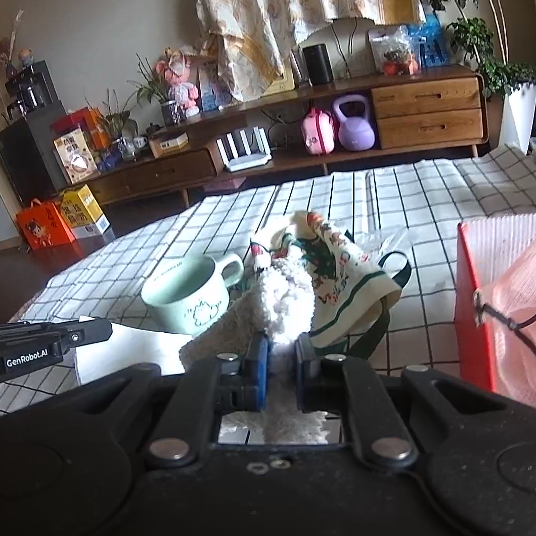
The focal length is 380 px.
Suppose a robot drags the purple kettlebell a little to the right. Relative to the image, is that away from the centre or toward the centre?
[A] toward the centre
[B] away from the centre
[B]
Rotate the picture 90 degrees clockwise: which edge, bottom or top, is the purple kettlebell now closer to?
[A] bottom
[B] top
[A]
